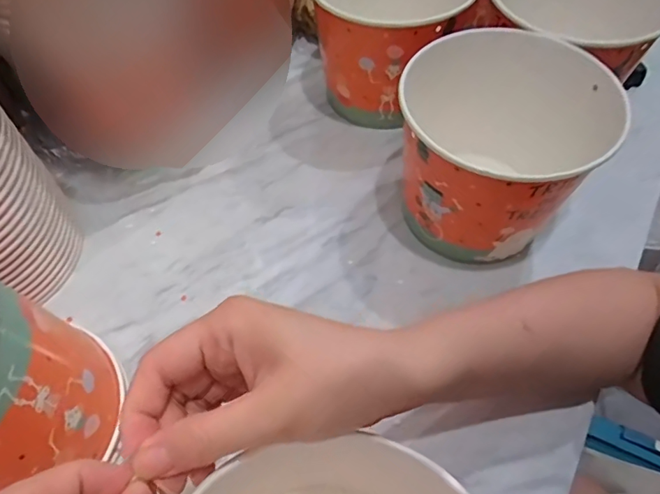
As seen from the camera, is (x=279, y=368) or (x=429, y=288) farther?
(x=429, y=288)

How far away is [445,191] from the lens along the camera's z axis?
0.37m

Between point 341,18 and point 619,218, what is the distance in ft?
1.06

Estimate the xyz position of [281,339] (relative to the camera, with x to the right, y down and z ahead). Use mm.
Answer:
(-21, 41, 213)

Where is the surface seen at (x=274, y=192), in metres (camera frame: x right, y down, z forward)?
(-0.057, -0.055, 0.491)

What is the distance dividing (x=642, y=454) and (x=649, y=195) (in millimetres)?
368

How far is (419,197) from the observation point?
0.41 metres

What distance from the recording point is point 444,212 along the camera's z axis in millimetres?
392

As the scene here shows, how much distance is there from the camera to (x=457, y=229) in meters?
0.40

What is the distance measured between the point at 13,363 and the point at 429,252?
332 mm

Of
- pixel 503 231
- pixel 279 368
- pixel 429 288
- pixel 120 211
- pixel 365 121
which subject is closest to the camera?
pixel 279 368

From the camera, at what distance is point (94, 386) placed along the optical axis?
0.33 meters

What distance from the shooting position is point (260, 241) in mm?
459

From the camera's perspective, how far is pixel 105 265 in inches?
17.42

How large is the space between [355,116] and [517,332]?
0.35 meters

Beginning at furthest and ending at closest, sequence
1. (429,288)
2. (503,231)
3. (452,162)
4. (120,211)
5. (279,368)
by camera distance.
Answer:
(120,211), (429,288), (503,231), (452,162), (279,368)

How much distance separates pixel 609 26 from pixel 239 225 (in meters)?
0.47

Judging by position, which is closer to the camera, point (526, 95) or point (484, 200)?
point (484, 200)

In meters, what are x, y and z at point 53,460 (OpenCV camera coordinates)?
(-0.173, 0.134, 0.294)

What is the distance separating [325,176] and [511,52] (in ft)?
0.66

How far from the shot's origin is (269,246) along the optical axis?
0.46 m

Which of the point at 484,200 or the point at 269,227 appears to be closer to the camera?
the point at 484,200

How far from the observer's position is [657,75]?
592 millimetres
